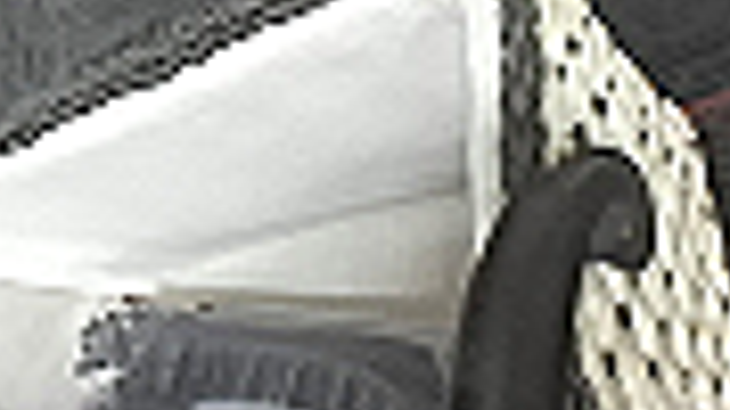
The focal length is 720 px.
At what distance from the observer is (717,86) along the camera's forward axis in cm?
57.8

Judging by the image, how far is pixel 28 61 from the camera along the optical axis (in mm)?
1139

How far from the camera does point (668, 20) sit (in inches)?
23.58

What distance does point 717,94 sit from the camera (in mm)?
578
